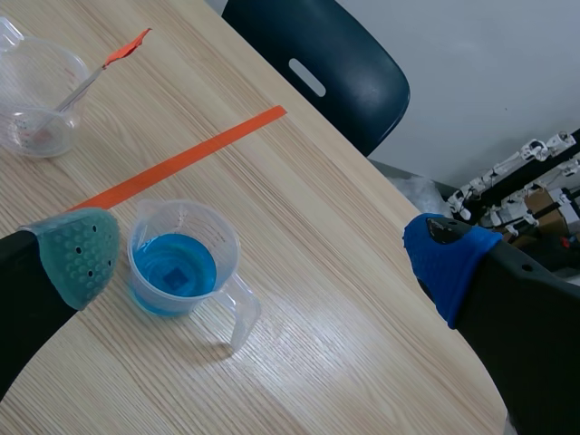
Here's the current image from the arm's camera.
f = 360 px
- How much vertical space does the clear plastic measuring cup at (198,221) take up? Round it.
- Its top is 0.09 meters up.
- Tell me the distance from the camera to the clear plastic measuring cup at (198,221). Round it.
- Close to 0.33 meters.
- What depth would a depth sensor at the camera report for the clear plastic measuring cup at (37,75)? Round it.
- About 0.36 meters.
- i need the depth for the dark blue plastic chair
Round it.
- Around 0.69 meters.
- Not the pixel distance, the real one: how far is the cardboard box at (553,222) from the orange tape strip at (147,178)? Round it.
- roughly 2.19 meters
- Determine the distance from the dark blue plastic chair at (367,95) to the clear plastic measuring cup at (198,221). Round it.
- Looks like 0.49 meters.
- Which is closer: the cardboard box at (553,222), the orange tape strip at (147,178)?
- Looks like the orange tape strip.
